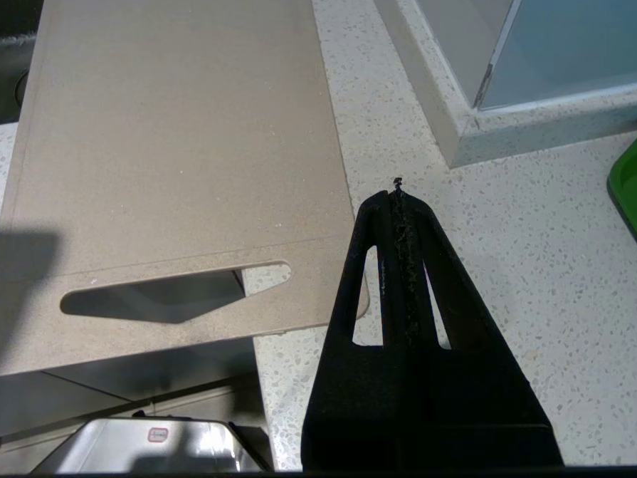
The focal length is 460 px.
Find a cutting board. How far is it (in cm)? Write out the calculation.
Location: (176, 179)
Opposite edges: (7, 182), (336, 135)
Size in pixels = √((336 - 7)² + (182 - 135)²) = 332 px
Actual size ≈ 25.0 cm
Distance from the camera = focal length × actual size / size in pixels = 460 × 25.0 / 332 = 34.6 cm
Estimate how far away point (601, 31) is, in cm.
28.7
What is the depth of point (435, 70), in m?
0.34
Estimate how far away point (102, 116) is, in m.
0.37
